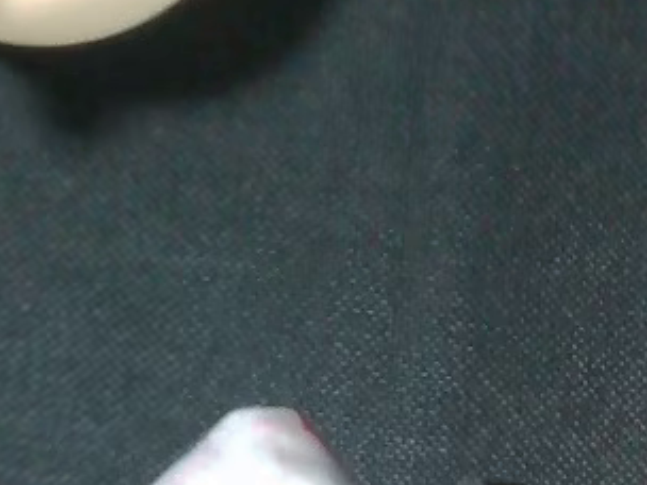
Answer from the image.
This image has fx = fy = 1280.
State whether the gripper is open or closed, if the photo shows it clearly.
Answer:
The photo doesn't show clearly whether the gripper is open or closed.
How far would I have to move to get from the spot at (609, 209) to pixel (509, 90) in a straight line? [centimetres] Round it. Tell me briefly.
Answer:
Straight-line distance, the spot at (609, 209) to pixel (509, 90): 3 centimeters.
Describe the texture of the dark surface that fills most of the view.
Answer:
It has a fine, woven-looking texture with small light specks.
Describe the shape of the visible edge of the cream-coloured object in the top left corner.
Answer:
Smoothly curved
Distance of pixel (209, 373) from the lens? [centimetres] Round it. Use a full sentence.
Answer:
The z-distance from the camera to pixel (209, 373) is 27 centimeters.
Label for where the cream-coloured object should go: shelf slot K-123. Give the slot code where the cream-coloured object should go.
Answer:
Shelf slot K-123
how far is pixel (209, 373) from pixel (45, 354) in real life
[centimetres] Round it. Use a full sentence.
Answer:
The distance from pixel (45, 354) to pixel (209, 373) is 4 centimeters.
